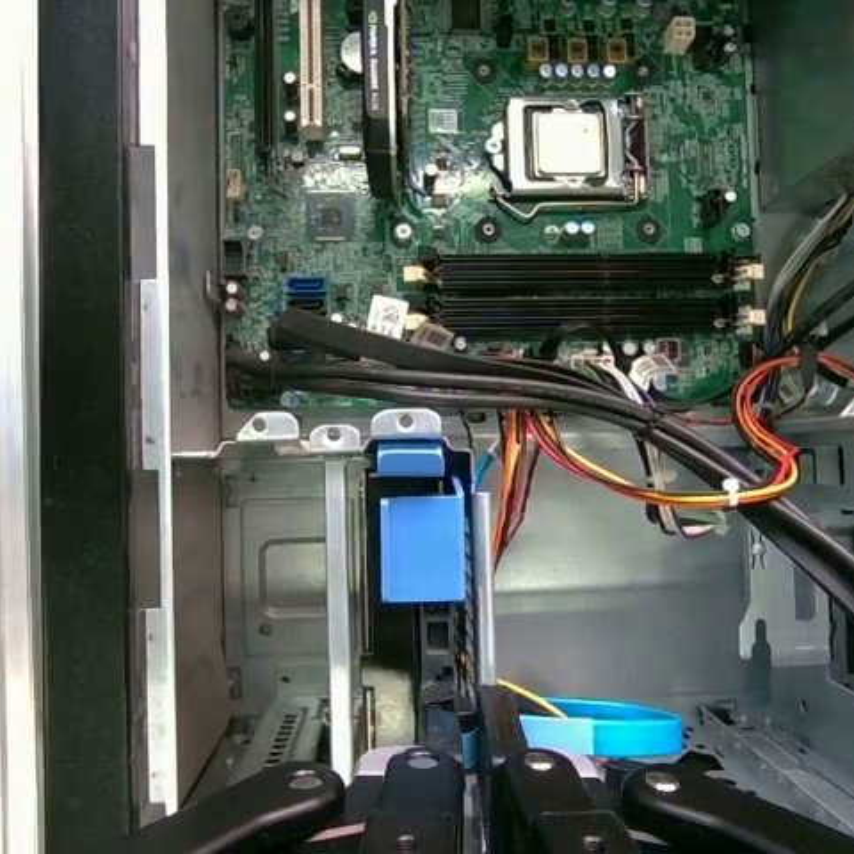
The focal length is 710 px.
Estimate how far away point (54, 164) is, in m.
0.156
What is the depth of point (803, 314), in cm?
33.3
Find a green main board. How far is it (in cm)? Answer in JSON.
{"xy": [696, 107], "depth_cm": 32.9}
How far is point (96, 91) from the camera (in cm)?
15.7
